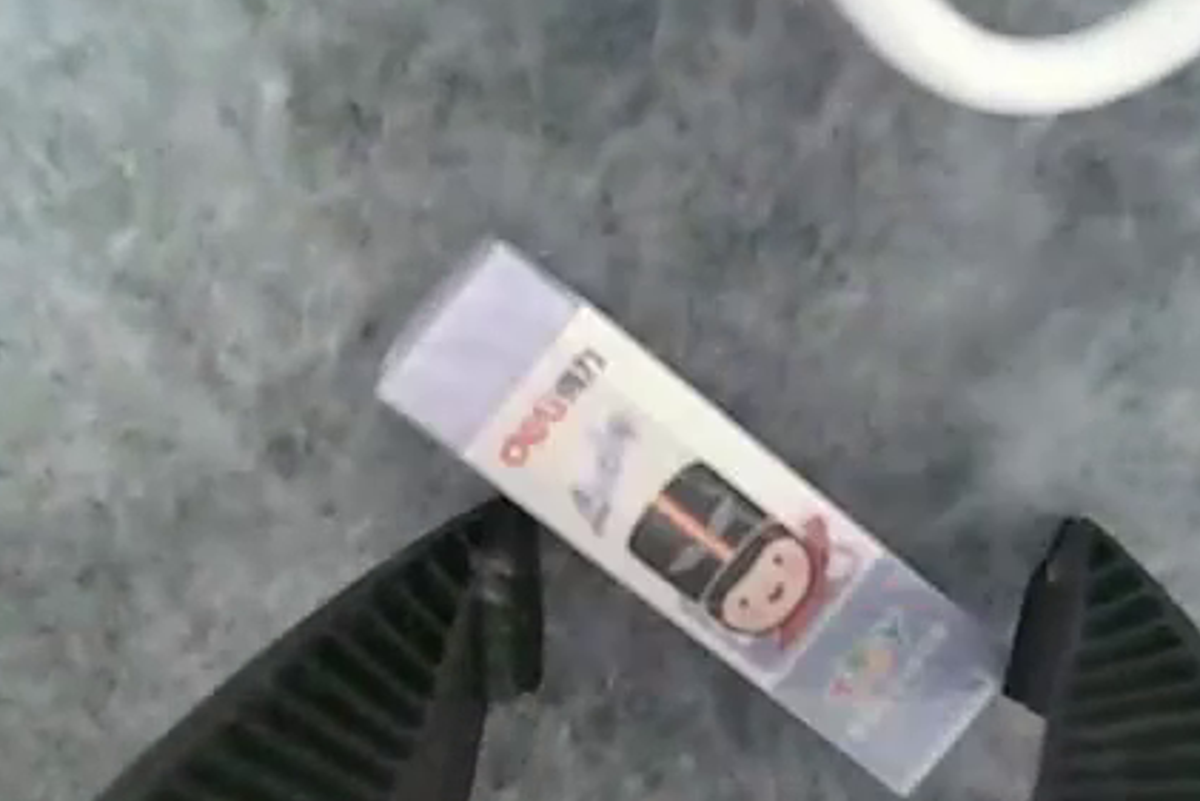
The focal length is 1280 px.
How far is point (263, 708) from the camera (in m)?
0.10
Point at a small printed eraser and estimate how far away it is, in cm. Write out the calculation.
Pixel: (514, 371)
Opposite edges: (636, 593), (754, 443)
Size in pixels = √((754 - 636)² + (593 - 443)²) = 191 px
Physical size ≈ 1.8 cm
Depth = focal length × physical size / size in pixels = 1280 × 1.8 / 191 = 12.1 cm
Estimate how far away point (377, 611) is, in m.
0.11
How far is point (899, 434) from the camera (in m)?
0.13
